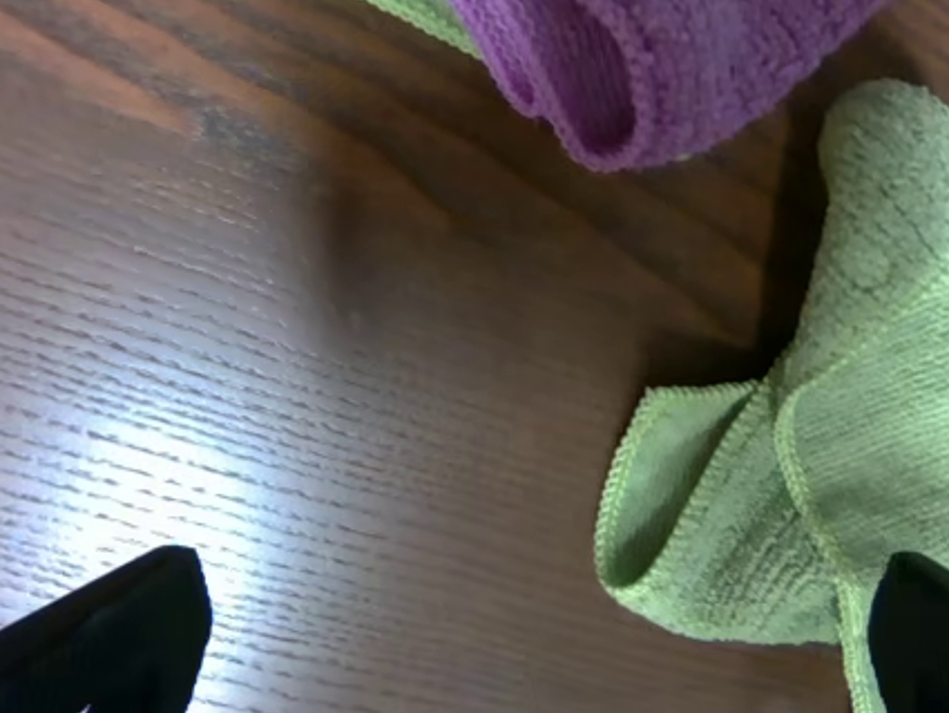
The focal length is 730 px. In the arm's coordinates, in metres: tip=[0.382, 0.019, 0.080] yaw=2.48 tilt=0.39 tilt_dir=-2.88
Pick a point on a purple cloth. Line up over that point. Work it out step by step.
Purple cloth: at (648, 27)
Where the gripper would land: (442, 410)
Error right in the picture ≈ 0.023 m
Error up in the picture ≈ 0.076 m
Picture right, in the arm's axes = (cos(yaw), sin(yaw)) = (cos(2.48), sin(2.48)) = (-0.789, 0.614)
Picture up, in the arm's axes = (-sin(yaw), cos(yaw)) = (-0.614, -0.789)
Move = error right × picture right + error up × picture up = 0.023 × (-0.789, 0.614) + 0.076 × (-0.614, -0.789) = (-0.065, -0.046) m
New position = tip + move = (0.382, 0.019) + (-0.065, -0.046) = (0.317, -0.027) m
Length of the move = √((-0.065)² + (-0.046)²) = 0.080 m
Lined up before moving (within 0.02 m)? 0.080 ≥ 0.02, so no
